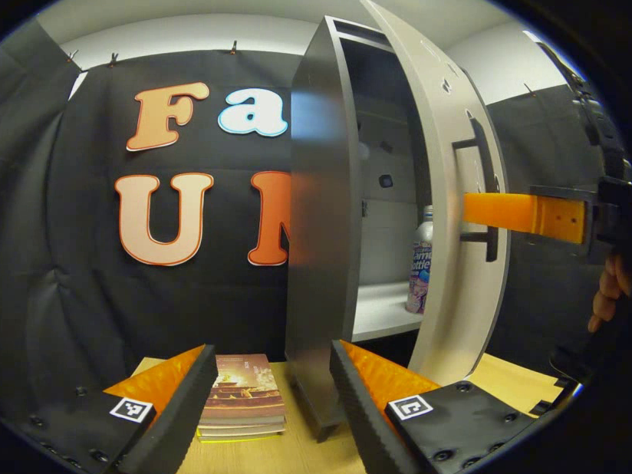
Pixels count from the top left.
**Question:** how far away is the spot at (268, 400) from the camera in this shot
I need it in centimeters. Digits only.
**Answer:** 37.1

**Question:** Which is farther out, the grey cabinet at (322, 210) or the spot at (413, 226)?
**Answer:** spot at (413, 226)

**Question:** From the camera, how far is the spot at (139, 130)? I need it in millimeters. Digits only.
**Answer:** 584

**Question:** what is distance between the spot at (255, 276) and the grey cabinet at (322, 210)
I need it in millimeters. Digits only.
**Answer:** 409

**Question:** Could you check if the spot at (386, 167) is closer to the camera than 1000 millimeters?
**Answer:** yep

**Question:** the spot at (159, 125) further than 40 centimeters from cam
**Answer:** yep

